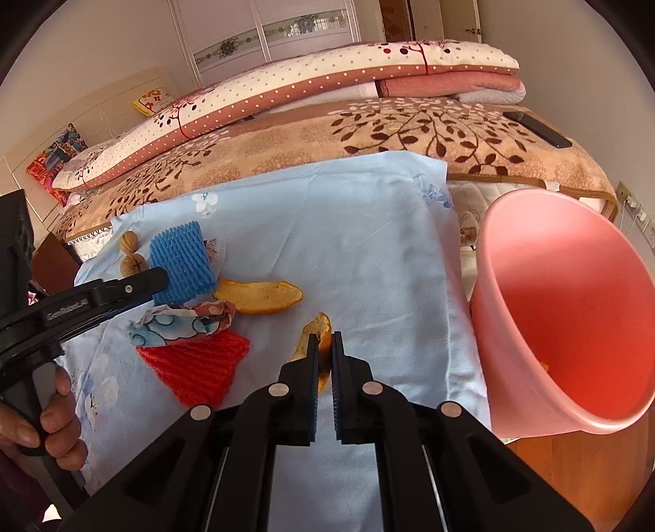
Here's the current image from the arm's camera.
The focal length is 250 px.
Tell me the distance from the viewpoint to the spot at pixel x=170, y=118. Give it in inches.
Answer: 19.3 inches
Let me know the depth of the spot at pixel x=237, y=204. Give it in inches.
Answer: 11.4 inches
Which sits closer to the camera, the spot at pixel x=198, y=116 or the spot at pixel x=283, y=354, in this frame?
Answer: The spot at pixel x=283, y=354
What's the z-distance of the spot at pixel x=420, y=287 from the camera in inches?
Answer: 6.6 inches
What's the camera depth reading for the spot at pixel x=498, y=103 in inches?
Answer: 15.1 inches
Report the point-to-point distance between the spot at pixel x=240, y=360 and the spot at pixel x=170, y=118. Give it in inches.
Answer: 27.4 inches
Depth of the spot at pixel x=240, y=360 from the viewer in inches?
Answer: 6.4 inches
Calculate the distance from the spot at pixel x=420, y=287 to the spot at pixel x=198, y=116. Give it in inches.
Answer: 25.3 inches
